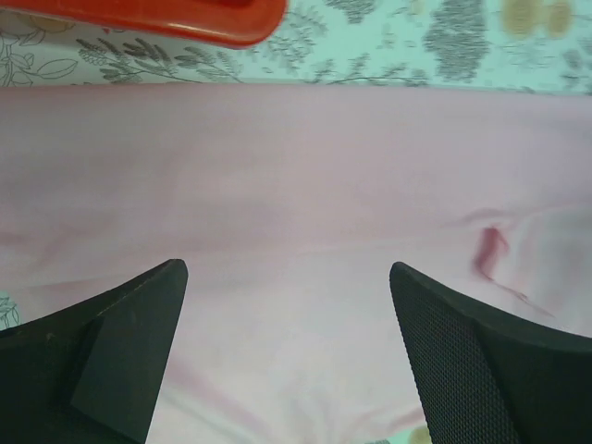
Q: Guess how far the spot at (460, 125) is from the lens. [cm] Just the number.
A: 28.6
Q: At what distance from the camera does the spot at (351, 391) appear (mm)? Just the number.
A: 333
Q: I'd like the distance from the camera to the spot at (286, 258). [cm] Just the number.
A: 27.0
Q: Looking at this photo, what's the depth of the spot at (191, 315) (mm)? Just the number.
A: 258
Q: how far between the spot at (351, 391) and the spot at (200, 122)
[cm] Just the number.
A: 26.7
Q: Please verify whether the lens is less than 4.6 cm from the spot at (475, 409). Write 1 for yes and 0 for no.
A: 0
